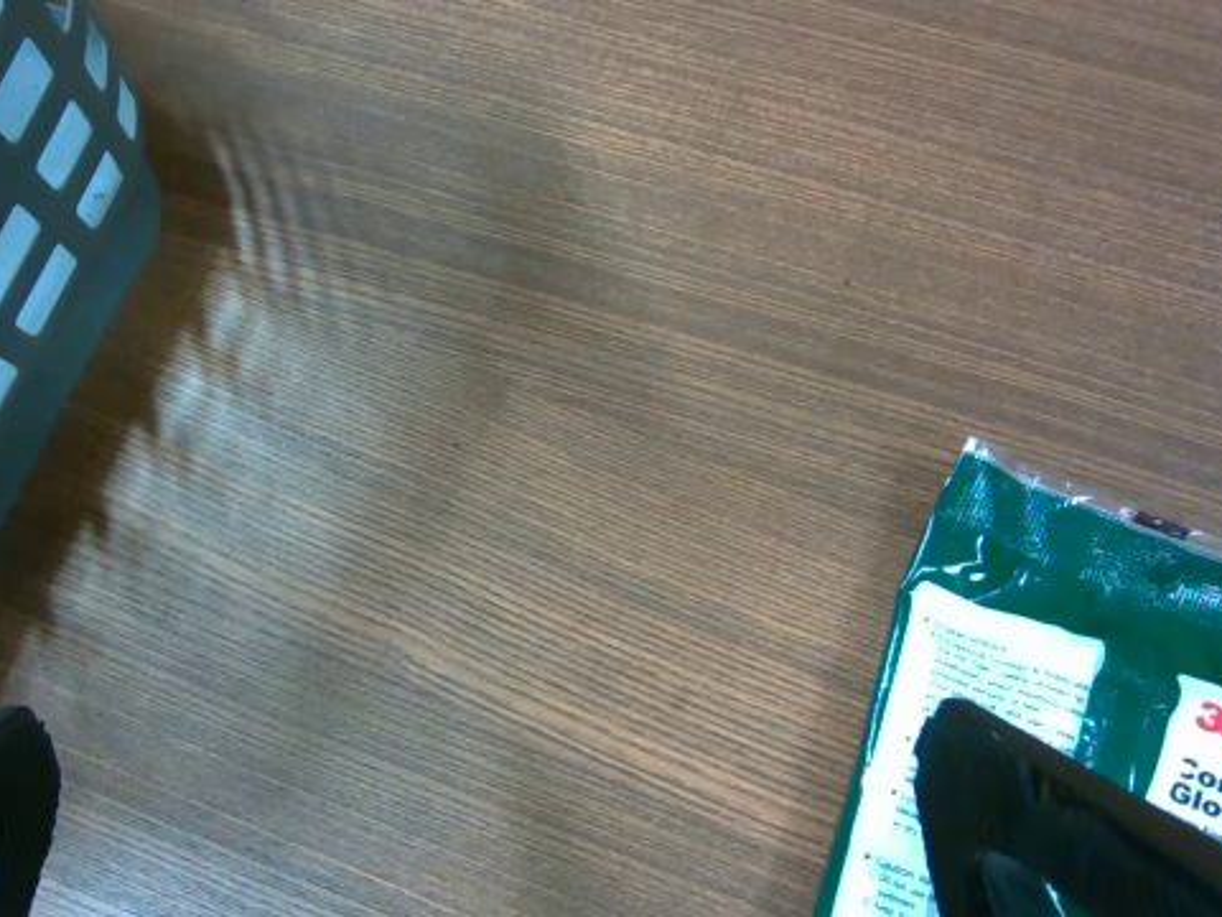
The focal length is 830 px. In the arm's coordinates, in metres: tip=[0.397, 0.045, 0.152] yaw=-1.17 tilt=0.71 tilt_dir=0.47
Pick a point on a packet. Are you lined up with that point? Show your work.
Packet: at (1093, 620)
Going straight down, the gripper lands at: (521, 704)
Error right in the image: about 0.164 m
Error up in the image: about 0.024 m
Image right, in the arm's axes = (cos(yaw), sin(yaw)) = (cos(-1.17), sin(-1.17)) = (0.390, -0.921)
Image up, in the arm's axes = (-sin(yaw), cos(yaw)) = (0.921, 0.390)
Move = error right * image right + error up * image up = 0.164 * (0.390, -0.921) + 0.024 * (0.921, 0.390) = (0.086, -0.142) m
New position = tip + move = (0.397, 0.045) + (0.086, -0.142) = (0.483, -0.097) m
Distance to move = sqrt(0.086^2 + (-0.142)^2) = 0.166 m
Lined up (within 0.02 m)? 0.166 >= 0.02, so no
